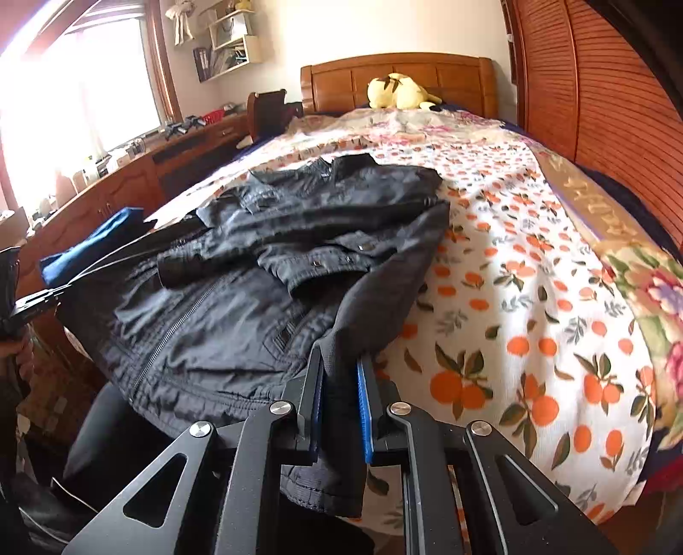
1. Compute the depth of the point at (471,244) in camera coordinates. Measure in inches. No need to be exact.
12 inches
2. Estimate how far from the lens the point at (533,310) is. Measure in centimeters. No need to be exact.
21 centimeters
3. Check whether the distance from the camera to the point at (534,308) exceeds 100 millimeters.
Yes
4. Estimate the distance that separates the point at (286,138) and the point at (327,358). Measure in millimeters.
1351 millimeters
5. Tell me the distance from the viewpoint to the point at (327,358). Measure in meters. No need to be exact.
0.11 meters
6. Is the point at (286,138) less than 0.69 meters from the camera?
No
